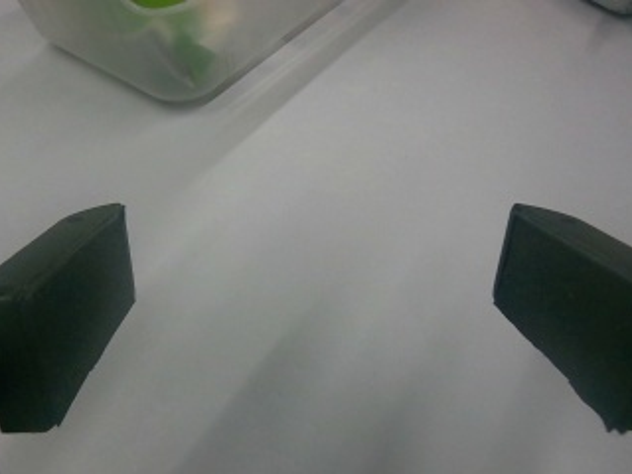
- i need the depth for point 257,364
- Its depth is about 13.1cm.
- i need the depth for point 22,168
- Its depth is about 18.1cm.
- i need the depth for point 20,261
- Its depth is about 7.0cm.
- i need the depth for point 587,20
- Its depth is about 25.1cm.
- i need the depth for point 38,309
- Its depth is about 6.4cm.
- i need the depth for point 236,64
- Its depth is about 20.4cm.
